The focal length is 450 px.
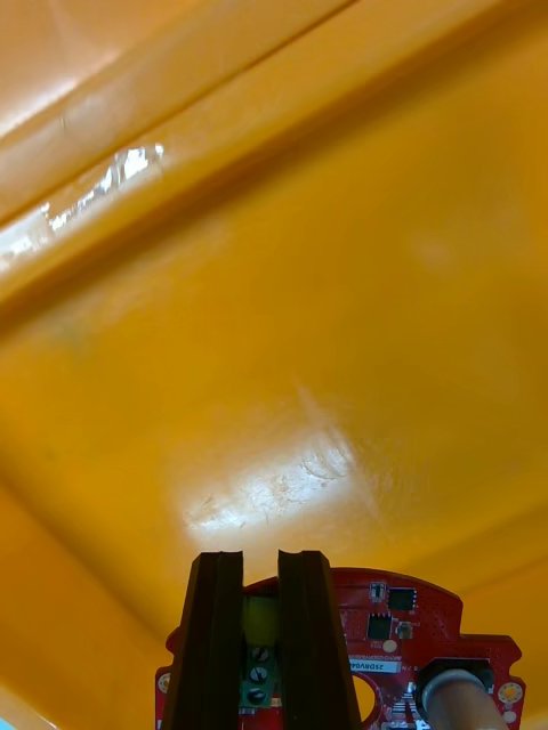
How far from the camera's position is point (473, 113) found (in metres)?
0.167

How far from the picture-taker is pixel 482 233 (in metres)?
0.185

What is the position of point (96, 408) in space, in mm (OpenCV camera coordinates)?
(-76, 25, 205)

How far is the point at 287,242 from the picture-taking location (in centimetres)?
18.1

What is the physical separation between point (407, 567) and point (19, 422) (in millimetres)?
221

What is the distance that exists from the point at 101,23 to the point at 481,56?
134mm

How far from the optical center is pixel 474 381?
21.2cm

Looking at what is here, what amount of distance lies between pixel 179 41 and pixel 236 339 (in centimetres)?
11.6

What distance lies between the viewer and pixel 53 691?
0.197 meters

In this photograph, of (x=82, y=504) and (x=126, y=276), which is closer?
(x=126, y=276)

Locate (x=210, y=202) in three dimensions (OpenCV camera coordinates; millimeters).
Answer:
(-20, -59, 173)

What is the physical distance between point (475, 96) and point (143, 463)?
8.24 inches

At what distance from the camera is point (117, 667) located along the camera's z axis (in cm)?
23.3

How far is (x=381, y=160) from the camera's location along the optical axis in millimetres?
171

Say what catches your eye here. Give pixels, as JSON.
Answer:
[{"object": "red board", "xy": [421, 639]}]

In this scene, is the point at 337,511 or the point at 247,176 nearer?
the point at 247,176

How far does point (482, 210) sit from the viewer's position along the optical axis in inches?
7.12

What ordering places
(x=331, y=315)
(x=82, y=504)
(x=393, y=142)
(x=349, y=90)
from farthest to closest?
(x=82, y=504)
(x=331, y=315)
(x=393, y=142)
(x=349, y=90)
